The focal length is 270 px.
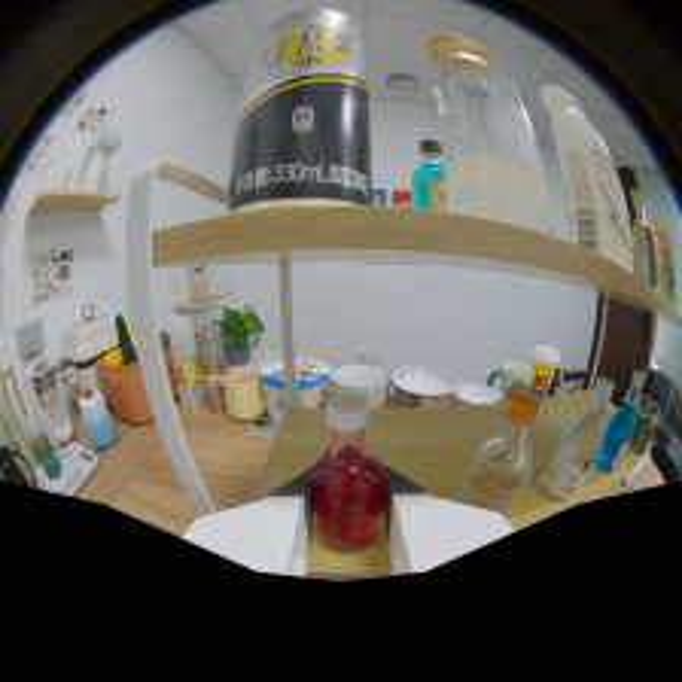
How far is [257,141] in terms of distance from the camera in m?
0.064

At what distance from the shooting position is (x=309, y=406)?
501 millimetres

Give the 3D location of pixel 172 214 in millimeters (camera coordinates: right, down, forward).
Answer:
(-798, -607, 955)

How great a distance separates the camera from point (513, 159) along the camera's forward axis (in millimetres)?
67

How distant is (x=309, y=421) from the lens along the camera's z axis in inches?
10.46

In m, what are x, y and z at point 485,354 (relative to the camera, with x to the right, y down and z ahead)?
(1.189, 0.098, 1.967)

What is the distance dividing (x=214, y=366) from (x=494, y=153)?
0.586 meters

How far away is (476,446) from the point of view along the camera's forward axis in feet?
0.705

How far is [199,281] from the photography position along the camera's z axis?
1176mm

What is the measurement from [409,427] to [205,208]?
157.3 centimetres

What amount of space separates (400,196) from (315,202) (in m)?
1.947

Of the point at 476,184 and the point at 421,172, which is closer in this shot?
the point at 476,184

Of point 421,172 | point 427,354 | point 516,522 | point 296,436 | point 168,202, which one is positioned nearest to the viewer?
point 516,522

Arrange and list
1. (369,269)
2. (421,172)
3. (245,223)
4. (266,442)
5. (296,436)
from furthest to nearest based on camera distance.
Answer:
1. (369,269)
2. (266,442)
3. (296,436)
4. (421,172)
5. (245,223)

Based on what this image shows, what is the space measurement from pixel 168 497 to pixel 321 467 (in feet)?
1.202

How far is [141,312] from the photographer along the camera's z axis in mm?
62

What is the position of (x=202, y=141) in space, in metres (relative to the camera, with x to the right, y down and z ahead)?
(-0.789, -1.147, 1.005)

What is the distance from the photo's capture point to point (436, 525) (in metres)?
0.066

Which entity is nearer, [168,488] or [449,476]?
[449,476]

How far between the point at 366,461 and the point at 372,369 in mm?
468

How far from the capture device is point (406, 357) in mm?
1990

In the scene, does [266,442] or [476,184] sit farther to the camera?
[266,442]

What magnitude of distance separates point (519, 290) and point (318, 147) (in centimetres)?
232.1
